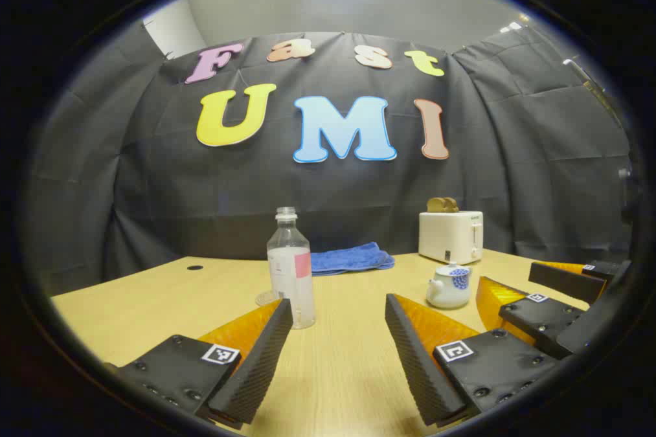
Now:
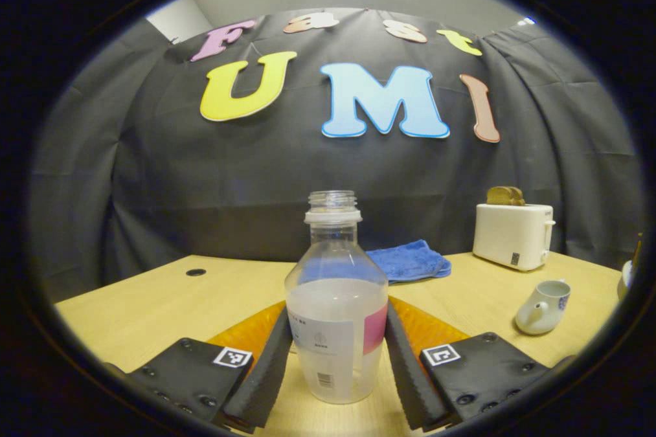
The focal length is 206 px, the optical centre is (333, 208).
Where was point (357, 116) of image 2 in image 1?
[321, 145]
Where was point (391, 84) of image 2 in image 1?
[350, 115]
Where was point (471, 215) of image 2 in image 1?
[416, 222]
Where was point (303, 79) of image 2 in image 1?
[281, 110]
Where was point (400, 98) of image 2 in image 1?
[357, 128]
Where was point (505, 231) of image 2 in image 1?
[440, 233]
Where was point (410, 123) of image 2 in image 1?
[363, 150]
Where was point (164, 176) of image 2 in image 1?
[164, 189]
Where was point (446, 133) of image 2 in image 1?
[393, 156]
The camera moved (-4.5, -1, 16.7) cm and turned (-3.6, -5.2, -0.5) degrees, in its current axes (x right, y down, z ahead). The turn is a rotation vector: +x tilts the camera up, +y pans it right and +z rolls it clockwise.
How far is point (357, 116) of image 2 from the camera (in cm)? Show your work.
In image 1: (321, 145)
Lens distortion: too large to triangulate
Estimated depth ≈ 52.6 cm
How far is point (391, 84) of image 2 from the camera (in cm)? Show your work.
In image 1: (350, 115)
Lens distortion: too large to triangulate
Estimated depth ≈ 51.5 cm
